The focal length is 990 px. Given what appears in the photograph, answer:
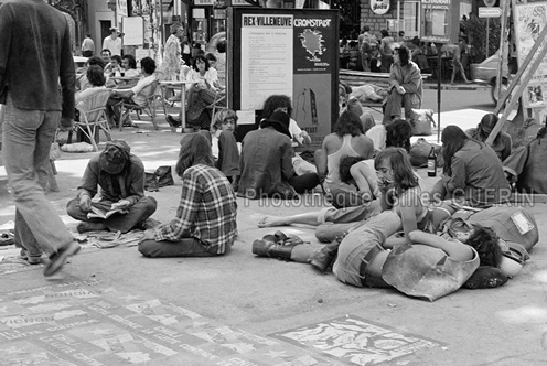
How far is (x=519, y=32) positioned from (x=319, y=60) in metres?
2.41

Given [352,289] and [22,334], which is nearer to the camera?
[22,334]

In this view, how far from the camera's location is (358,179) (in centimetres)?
908

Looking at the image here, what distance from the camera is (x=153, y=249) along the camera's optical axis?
7.30 meters

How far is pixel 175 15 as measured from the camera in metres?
35.0

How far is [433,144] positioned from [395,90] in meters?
2.06

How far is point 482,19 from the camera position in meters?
27.9

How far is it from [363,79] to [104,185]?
32.3ft

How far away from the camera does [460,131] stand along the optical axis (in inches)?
338

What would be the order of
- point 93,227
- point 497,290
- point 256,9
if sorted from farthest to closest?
point 256,9
point 93,227
point 497,290

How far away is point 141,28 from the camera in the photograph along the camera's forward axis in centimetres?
1871

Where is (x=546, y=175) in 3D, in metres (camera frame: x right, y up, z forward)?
(2.71, 0.07, 9.71)

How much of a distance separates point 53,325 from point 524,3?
8080 millimetres

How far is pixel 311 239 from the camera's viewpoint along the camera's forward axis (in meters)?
8.06

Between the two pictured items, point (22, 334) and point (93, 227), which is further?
point (93, 227)

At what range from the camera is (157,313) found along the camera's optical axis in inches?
232

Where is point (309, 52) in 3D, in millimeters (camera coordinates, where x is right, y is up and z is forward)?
(428, 1560, 11737)

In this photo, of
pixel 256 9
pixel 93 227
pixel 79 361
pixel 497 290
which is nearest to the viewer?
pixel 79 361

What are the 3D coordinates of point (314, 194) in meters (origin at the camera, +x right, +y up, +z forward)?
(0.43, -0.12, 10.14)

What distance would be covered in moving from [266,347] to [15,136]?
88.5 inches

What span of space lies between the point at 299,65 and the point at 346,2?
67.8 ft

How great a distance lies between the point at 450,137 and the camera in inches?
336

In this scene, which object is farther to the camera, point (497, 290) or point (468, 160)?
point (468, 160)
